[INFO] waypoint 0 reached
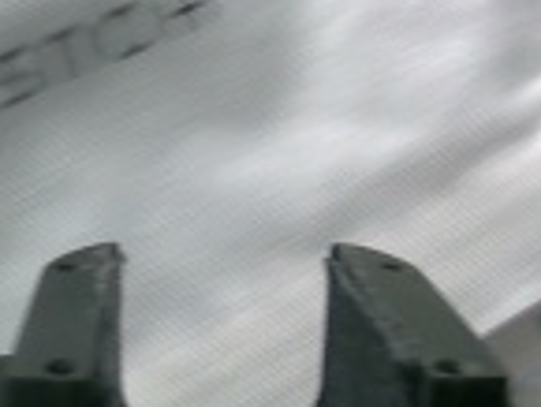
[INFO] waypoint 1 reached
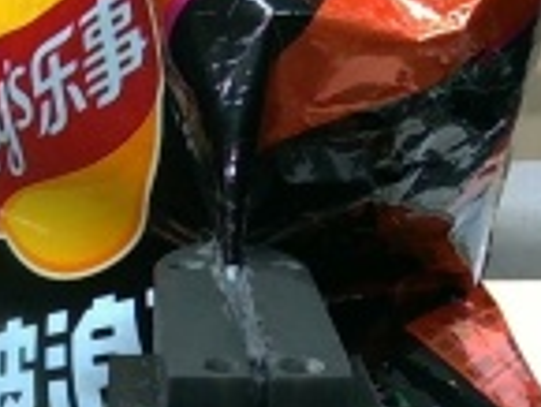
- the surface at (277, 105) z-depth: 11 cm
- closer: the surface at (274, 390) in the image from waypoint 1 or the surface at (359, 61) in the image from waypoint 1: the surface at (274, 390) in the image from waypoint 1
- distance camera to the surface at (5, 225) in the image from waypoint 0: 15 cm
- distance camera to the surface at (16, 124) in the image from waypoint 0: 15 cm
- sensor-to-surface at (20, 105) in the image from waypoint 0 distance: 15 cm
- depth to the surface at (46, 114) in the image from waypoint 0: 15 cm
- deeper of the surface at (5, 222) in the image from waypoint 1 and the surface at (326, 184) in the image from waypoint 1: the surface at (5, 222) in the image from waypoint 1
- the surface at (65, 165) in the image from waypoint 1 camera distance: 14 cm
